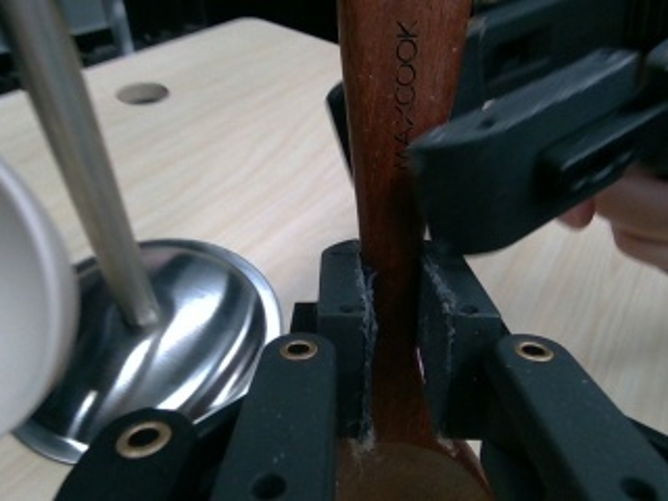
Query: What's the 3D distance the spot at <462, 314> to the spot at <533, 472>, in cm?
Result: About 2.5 centimetres, straight-line.
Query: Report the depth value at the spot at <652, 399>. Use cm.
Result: The camera is 25.0 centimetres from the spot at <652, 399>.
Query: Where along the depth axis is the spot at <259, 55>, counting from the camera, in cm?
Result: 54.5 centimetres.
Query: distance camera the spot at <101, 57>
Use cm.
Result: Its depth is about 200.8 centimetres.
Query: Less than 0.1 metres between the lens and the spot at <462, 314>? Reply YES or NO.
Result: YES
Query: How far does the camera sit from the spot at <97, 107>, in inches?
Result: 17.1 inches, roughly.
